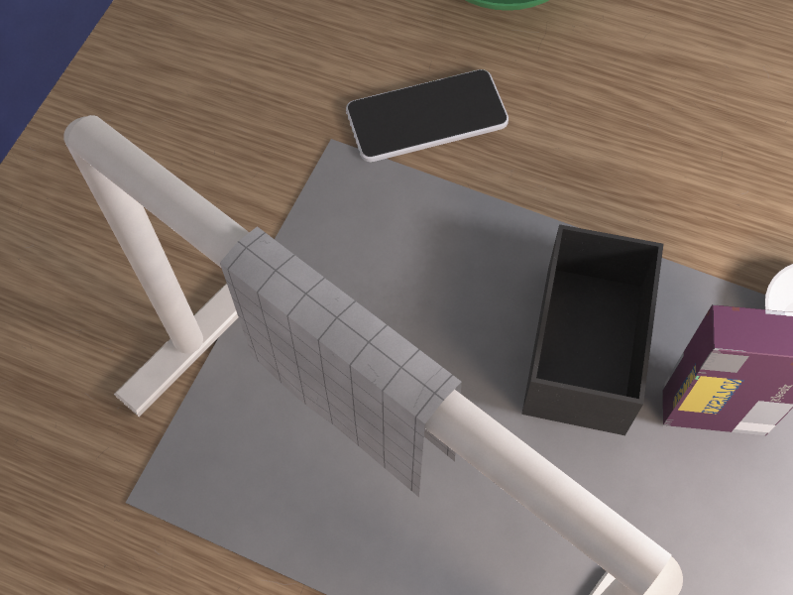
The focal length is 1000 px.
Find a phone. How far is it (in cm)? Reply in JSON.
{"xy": [426, 115], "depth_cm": 103.4}
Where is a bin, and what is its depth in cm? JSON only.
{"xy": [595, 330], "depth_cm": 92.8}
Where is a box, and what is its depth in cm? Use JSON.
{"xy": [734, 373], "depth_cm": 77.2}
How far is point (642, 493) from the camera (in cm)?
86.3
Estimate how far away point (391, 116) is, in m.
1.034
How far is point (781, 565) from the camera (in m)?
0.834
